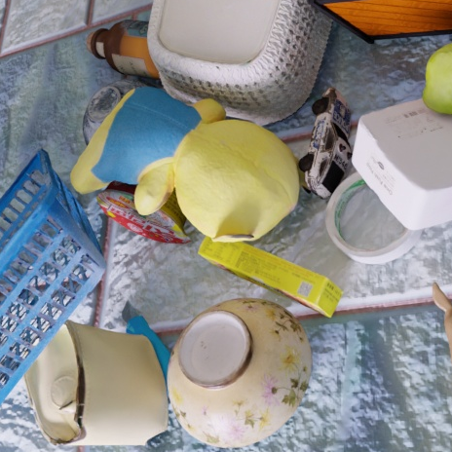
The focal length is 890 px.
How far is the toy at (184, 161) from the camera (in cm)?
87.0
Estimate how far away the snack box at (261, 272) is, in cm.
86.0
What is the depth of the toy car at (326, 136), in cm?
88.2
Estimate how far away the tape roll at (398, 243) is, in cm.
84.0
